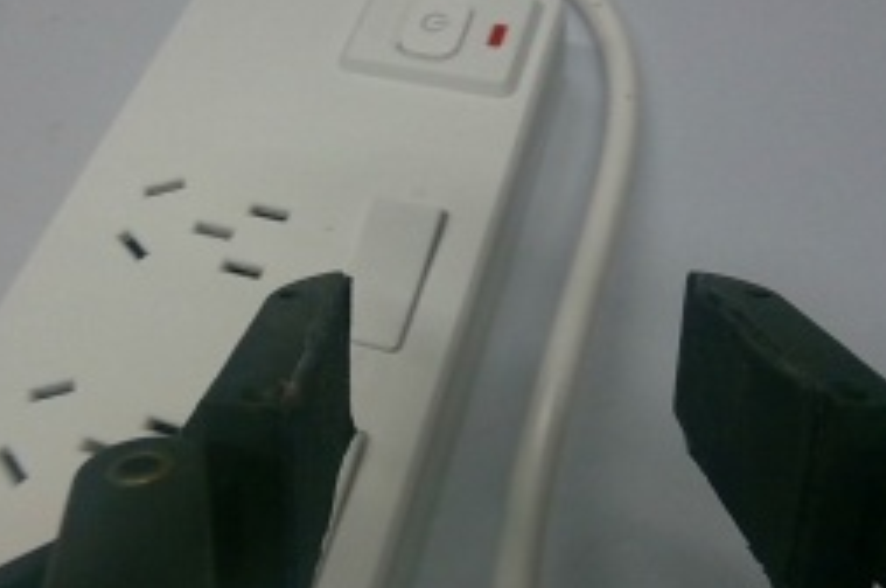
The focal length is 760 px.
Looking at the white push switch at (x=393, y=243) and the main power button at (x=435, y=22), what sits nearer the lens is the white push switch.
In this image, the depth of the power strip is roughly 15cm.
